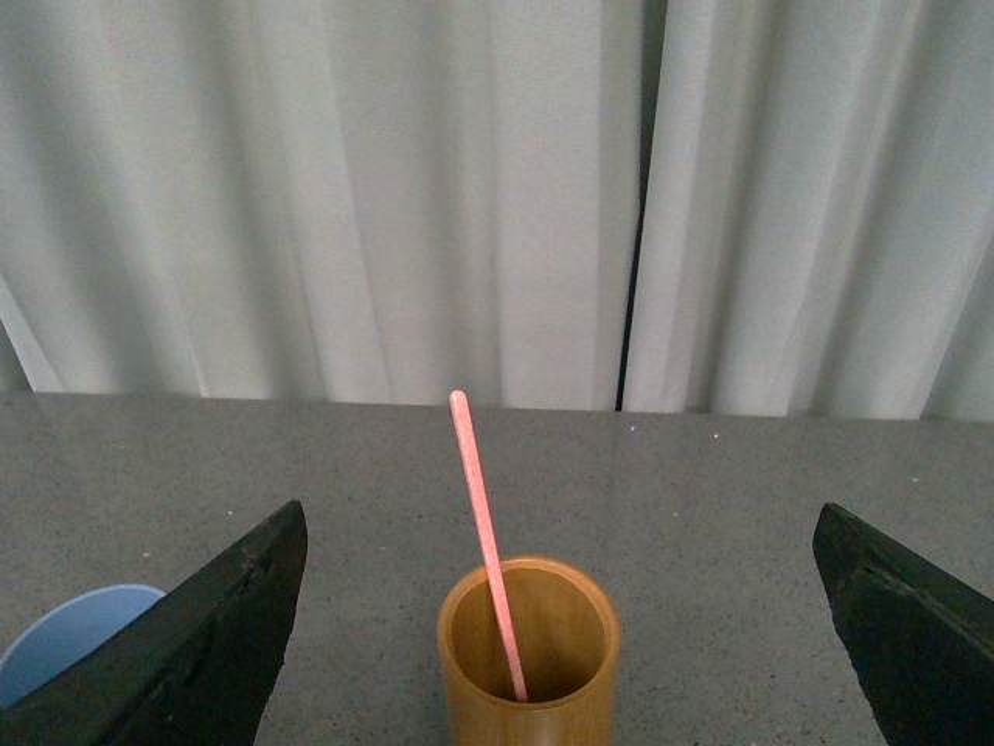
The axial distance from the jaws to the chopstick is 140mm.
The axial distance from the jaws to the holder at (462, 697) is 80mm.
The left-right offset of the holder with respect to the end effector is 23mm to the left.
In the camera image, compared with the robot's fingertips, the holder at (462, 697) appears lower.
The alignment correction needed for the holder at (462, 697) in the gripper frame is 23mm to the left and 172mm down.
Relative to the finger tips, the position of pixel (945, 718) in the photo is lower.
